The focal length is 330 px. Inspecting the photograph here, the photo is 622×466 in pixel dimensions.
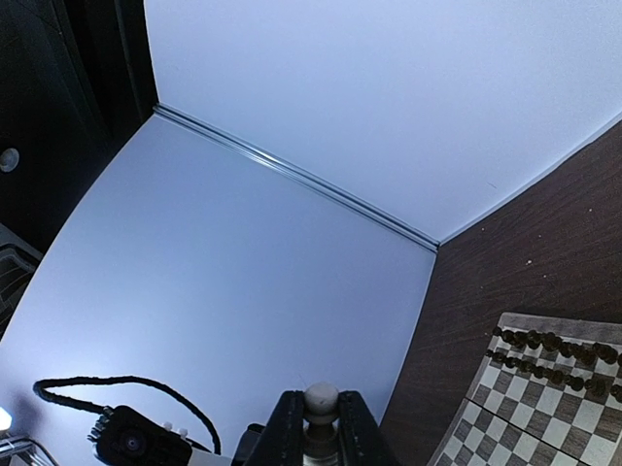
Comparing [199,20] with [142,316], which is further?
[142,316]

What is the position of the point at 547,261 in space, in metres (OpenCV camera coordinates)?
(0.360, 0.048, 0.424)

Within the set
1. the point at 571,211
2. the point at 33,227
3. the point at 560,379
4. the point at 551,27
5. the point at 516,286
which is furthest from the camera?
the point at 33,227

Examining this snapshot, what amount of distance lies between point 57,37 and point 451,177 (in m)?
2.56

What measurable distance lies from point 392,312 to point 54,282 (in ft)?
2.87

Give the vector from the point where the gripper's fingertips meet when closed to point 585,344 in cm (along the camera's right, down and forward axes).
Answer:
(29.7, 7.1, 17.3)

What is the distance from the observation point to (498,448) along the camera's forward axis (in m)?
0.30

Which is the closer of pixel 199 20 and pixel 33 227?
pixel 199 20

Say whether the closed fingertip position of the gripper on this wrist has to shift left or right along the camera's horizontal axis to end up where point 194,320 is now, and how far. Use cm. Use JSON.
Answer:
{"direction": "left", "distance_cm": 27.9}

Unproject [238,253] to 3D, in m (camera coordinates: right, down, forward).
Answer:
(-0.189, 0.058, 0.795)

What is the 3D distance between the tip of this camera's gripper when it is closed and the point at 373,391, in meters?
0.74

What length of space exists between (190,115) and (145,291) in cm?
52.7

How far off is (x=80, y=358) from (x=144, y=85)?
2.67m

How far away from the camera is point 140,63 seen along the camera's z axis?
2.32 m

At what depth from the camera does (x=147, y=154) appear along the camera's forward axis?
0.83 metres

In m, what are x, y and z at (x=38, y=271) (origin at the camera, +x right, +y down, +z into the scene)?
(-0.713, 0.105, 0.635)

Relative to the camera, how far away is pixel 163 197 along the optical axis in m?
0.80

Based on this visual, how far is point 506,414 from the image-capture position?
1.057 ft

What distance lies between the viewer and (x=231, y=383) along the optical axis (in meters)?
0.67

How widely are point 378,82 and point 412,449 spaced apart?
2.243 ft

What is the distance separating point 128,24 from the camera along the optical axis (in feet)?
6.57

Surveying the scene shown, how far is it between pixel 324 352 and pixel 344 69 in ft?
2.04

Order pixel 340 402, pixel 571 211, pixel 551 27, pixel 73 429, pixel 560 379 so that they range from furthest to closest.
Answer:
pixel 73 429, pixel 571 211, pixel 551 27, pixel 560 379, pixel 340 402

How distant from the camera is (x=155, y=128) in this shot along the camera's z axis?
872mm

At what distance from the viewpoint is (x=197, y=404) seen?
632 mm

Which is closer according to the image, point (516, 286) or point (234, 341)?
point (516, 286)

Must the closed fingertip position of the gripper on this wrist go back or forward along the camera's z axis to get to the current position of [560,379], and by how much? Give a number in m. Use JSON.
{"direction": "forward", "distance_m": 0.179}
